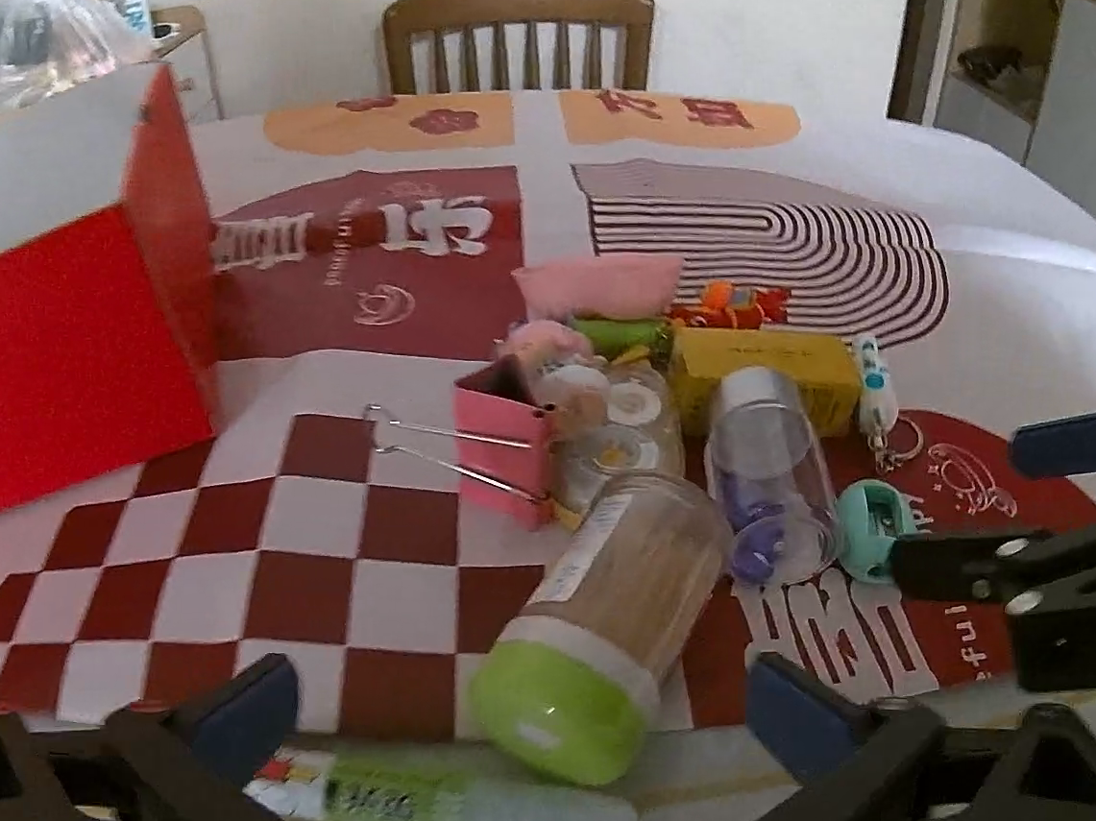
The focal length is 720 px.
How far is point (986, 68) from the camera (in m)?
2.048
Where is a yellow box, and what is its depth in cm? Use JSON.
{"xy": [815, 362], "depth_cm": 25.2}
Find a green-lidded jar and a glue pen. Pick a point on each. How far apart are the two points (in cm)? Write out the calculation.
Green-lidded jar: pixel (565, 691), depth ≈ 15.6 cm
Glue pen: pixel (442, 808), depth ≈ 16.2 cm
Offset across the image ≈ 4.3 cm
Depth offset = 16.2 − 15.6 = 0.6 cm
Straight-line distance = √(offset across the image² + depth offset²) = √(4.3² + 0.6²) = 4.3 cm
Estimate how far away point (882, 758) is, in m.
0.076
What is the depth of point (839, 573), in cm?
22.4
